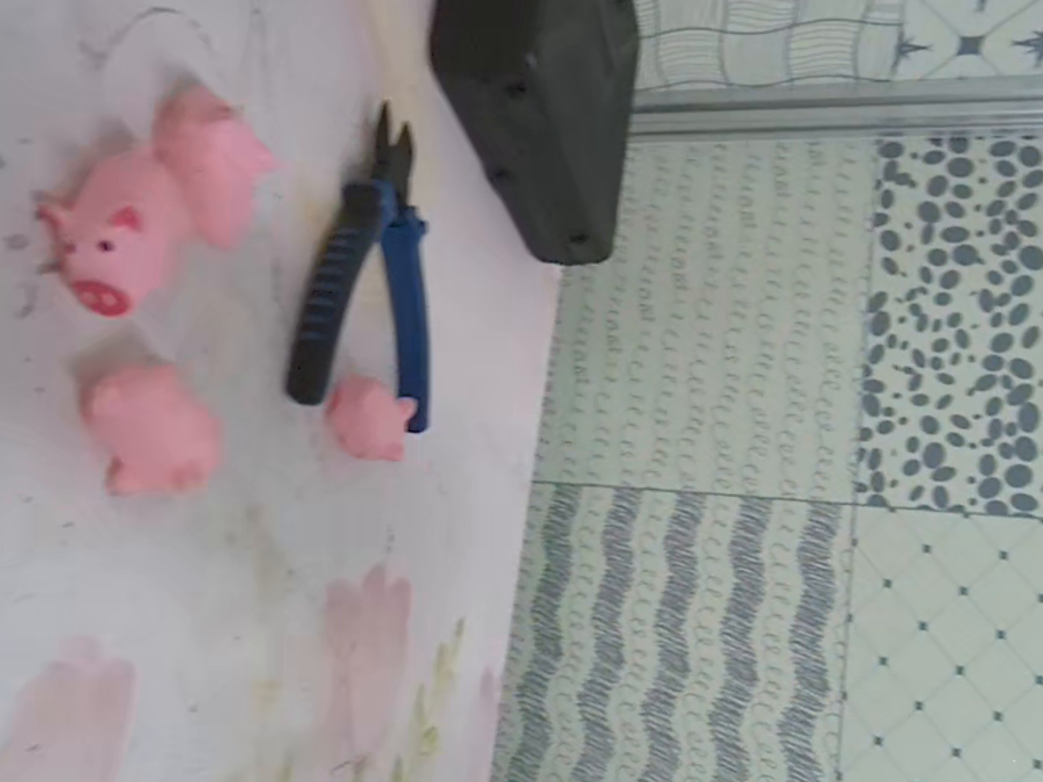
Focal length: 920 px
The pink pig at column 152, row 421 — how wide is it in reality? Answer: 3.3 cm
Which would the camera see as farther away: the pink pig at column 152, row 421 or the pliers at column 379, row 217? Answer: the pliers
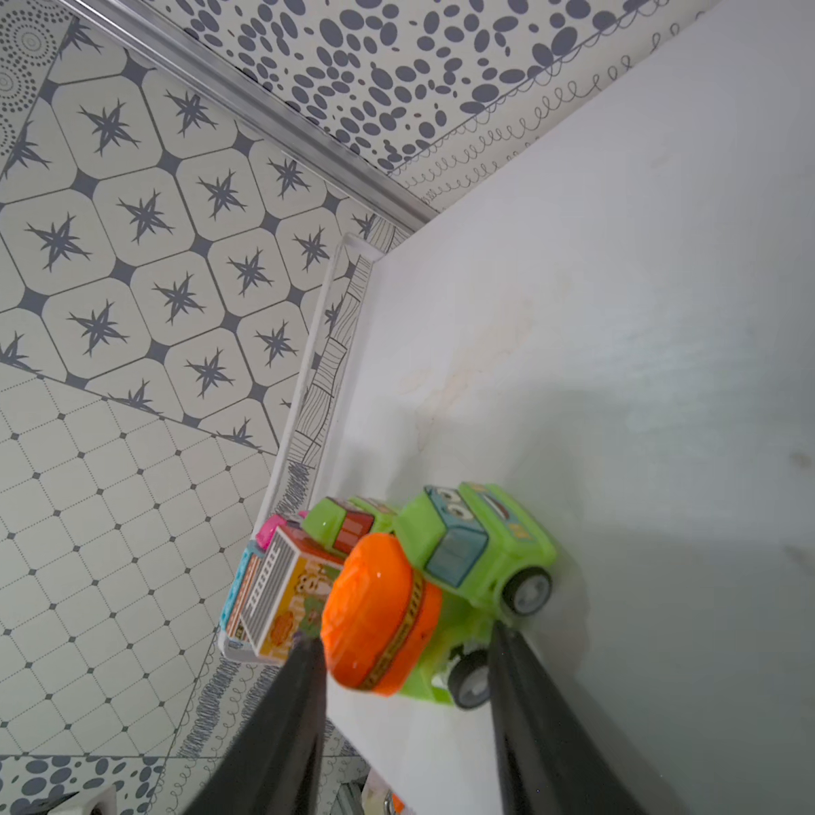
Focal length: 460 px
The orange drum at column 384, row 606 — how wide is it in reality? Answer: 2.5 cm
